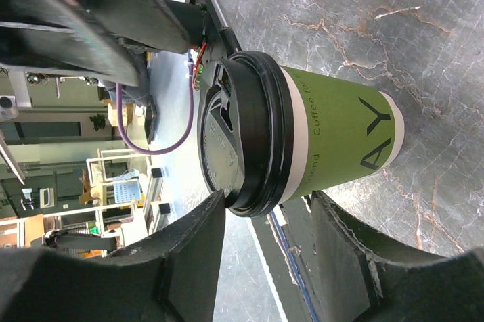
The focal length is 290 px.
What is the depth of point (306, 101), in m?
0.138
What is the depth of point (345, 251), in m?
0.081
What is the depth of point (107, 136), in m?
5.266
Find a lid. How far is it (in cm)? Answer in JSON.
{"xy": [244, 139], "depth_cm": 12.2}
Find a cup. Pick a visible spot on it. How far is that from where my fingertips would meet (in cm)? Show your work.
Where the fingertips would meet: at (268, 196), depth ~ 15.0 cm
Cup: at (302, 130), depth ~ 13.1 cm
Ahead = object depth - fingertip depth = 13.1 - 15.0 = -1.9 cm
Right of the fingertips ~ 1.5 cm
Down from the fingertips ~ -3.2 cm
Distance = sqrt(ahead**2 + right**2 + down**2) = sqrt((-1.9)**2 + 1.5**2 + (-3.2)**2) = 4.0 cm
